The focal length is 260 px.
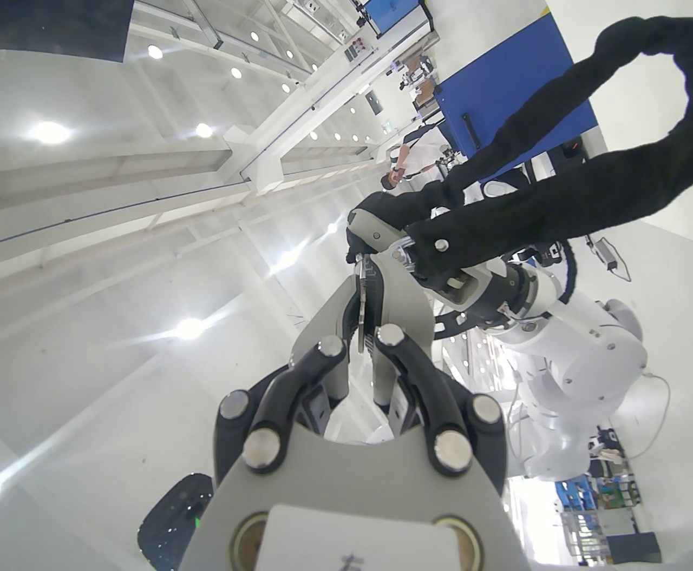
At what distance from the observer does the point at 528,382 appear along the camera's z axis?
252 millimetres

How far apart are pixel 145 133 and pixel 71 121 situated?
80.2 centimetres

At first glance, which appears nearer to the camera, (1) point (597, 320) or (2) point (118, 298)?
(1) point (597, 320)

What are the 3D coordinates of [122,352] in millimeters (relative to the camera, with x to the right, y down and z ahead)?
(-2323, 817, 2631)

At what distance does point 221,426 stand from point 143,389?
3.490 meters

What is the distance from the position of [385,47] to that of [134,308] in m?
5.252

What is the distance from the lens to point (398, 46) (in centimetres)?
409.4

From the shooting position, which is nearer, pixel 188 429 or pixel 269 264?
pixel 188 429

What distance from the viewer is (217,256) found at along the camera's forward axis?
3.785 meters

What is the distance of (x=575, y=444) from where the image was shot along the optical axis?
0.875 feet

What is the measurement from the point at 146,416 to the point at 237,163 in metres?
4.113

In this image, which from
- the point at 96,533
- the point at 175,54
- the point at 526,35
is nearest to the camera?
the point at 526,35

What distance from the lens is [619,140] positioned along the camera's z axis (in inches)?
15.31

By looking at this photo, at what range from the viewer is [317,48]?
578.7 centimetres

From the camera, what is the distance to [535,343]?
208 millimetres

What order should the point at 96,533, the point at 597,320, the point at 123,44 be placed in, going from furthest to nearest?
the point at 123,44 → the point at 96,533 → the point at 597,320

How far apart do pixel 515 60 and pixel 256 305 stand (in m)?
3.745

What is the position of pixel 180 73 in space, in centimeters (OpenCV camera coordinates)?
(-250.4, -309.1, 377.2)

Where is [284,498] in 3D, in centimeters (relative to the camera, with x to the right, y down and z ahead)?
(-1.2, 4.6, 5.1)

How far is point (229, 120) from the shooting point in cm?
431.6

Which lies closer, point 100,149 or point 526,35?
point 526,35

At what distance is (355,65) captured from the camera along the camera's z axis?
13.658ft

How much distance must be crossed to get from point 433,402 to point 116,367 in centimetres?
354.2
